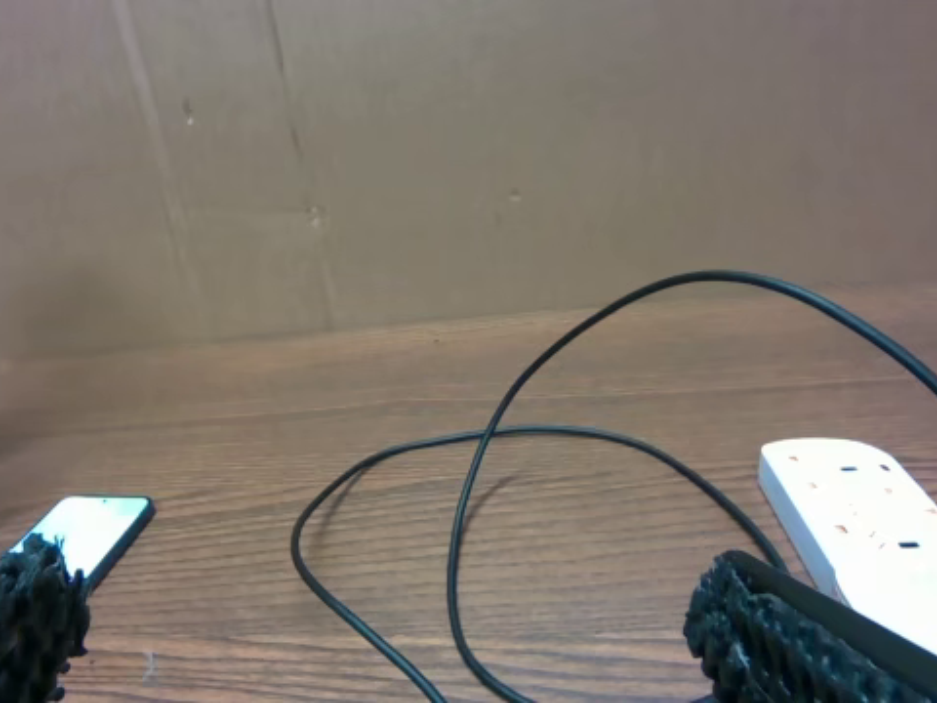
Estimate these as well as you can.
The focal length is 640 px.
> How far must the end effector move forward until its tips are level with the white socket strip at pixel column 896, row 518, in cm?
16.4 cm.
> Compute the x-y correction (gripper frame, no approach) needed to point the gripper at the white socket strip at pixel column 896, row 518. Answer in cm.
Right by 23.0 cm, down by 12.2 cm.
